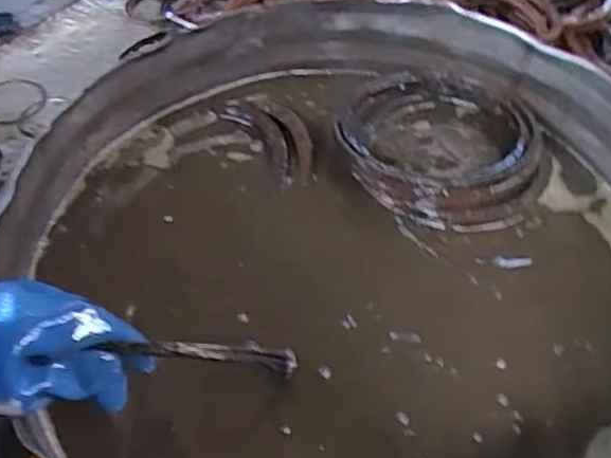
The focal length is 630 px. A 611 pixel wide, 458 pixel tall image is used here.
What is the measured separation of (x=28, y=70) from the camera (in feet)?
4.11

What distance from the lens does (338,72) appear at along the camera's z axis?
0.75 metres

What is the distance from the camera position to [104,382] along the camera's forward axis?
0.41 m

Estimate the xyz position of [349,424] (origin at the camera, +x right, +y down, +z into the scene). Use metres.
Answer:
(0.032, 0.149, 0.482)

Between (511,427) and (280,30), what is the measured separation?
1.546ft

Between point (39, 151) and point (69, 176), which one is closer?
point (39, 151)

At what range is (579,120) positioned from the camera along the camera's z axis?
0.67 m

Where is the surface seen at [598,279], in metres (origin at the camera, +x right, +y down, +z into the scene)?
(0.254, 0.045, 0.581)

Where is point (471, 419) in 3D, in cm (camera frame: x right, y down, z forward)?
(12.1, 14.2, 48.1)

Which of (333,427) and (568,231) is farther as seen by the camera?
(568,231)

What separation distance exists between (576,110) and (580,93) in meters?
0.02

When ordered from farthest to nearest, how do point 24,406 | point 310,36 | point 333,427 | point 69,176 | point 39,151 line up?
point 310,36 → point 69,176 → point 39,151 → point 333,427 → point 24,406

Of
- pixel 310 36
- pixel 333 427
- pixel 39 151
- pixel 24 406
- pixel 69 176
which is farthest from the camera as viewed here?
pixel 310 36

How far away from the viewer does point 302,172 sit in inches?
25.03

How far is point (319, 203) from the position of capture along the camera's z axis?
611mm

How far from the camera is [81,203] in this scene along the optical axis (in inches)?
24.20

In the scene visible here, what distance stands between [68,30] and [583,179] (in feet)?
3.59

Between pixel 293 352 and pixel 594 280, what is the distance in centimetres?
27.5

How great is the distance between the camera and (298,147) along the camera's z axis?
654 mm

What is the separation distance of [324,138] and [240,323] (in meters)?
0.23

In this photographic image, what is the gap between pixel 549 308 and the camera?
55.2 cm

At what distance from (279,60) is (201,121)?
114 millimetres
